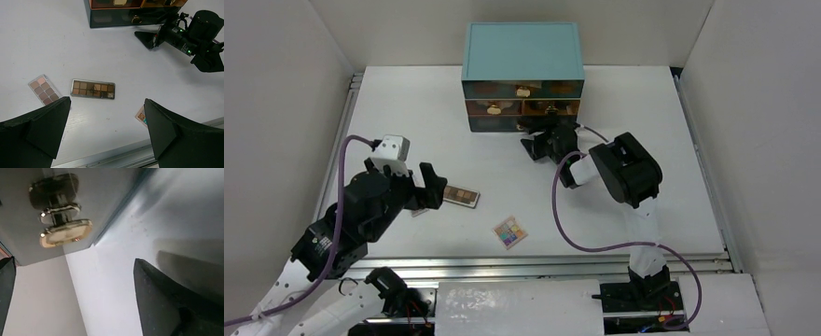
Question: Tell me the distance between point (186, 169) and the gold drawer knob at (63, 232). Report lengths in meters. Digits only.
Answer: 0.064

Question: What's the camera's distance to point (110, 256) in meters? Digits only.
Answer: 0.259

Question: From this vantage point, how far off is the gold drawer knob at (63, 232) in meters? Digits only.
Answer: 0.136

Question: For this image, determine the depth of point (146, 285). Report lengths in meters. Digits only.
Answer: 0.123

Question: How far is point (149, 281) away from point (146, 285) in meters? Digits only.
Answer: 0.008

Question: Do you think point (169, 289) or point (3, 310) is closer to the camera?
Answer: point (169, 289)

